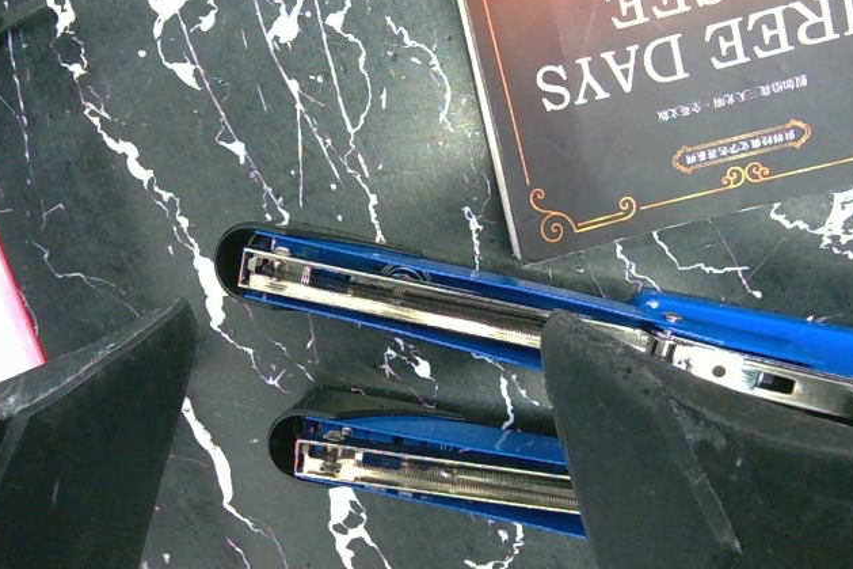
How far must the fingertips go to be at the dark paperback book seen at (716, 53)? I need it in centimetres. No need to be exact. Answer in a sentence.
Answer: It measures 13 centimetres.
